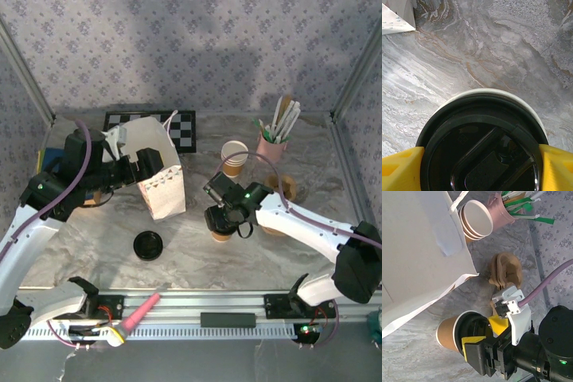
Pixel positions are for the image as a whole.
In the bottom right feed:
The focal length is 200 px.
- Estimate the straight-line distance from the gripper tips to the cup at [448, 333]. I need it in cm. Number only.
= 30.5
